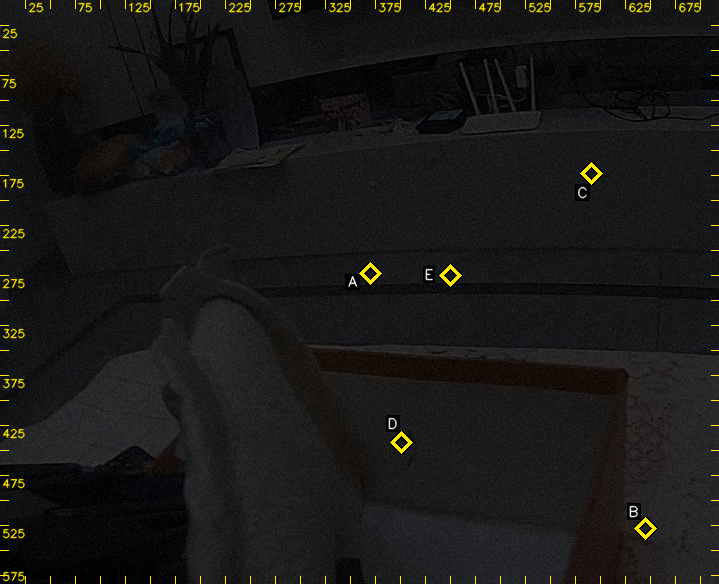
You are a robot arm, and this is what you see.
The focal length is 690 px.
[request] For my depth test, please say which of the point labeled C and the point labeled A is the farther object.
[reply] The point labeled A.
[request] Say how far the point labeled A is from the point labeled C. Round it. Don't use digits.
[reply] Sixty-one centimetres.
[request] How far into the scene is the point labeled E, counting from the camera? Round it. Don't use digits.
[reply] One hundred sixty-seven centimetres.
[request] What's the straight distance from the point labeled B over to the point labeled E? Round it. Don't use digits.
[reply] One hundred thirty-two centimetres.
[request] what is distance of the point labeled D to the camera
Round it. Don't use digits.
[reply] Forty centimetres.
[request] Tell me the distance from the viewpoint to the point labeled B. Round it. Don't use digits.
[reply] Thirty-six centimetres.
